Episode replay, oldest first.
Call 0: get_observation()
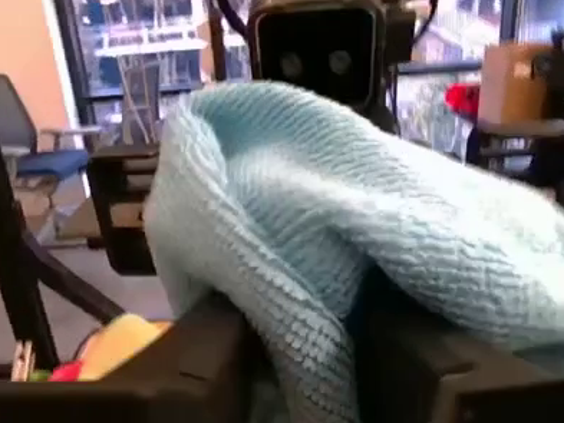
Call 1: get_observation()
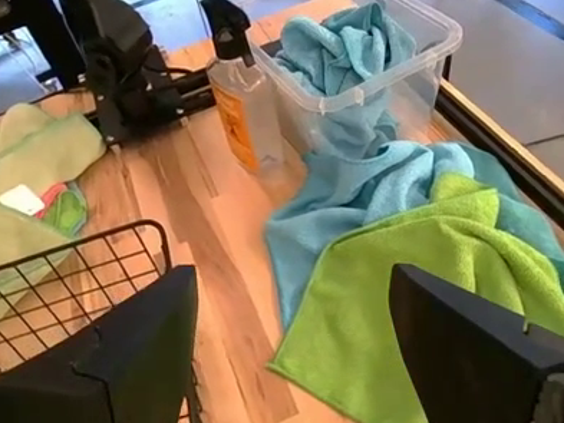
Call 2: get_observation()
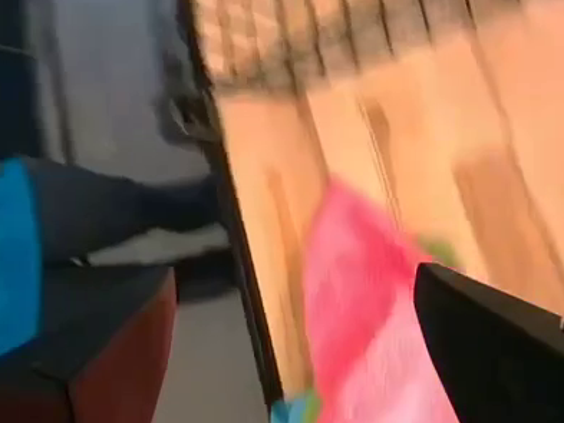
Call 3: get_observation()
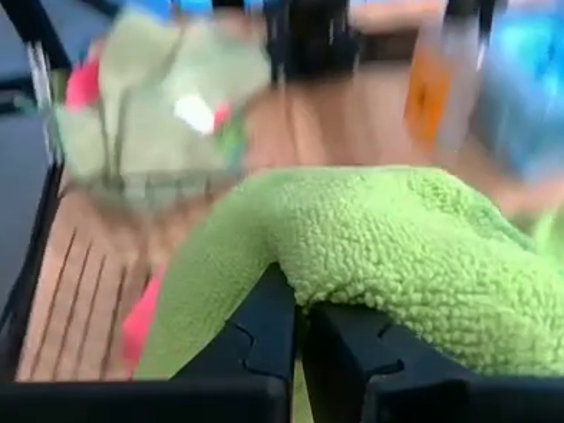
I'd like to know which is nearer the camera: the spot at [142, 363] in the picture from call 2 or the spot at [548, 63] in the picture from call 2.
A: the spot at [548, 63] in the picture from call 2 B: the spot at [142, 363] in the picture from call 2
B
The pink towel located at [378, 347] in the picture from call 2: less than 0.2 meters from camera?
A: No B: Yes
A
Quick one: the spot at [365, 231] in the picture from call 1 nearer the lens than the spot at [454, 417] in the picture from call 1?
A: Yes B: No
B
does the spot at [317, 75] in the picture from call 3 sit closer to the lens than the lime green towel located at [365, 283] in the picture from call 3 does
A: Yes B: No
B
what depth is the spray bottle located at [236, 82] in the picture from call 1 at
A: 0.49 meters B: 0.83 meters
A
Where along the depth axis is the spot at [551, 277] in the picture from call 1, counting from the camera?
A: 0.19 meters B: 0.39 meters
B
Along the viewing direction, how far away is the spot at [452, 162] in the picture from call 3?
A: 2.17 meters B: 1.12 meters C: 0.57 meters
C
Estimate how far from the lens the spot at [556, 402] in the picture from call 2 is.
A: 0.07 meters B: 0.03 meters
A
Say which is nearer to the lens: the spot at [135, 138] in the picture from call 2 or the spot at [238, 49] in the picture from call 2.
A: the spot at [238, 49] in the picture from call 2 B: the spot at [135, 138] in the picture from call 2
A
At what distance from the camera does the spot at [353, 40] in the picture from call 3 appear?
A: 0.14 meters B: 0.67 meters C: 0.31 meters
B
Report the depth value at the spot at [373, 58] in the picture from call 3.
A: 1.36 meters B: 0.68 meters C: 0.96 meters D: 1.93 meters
B
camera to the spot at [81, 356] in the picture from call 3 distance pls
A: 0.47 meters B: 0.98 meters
A
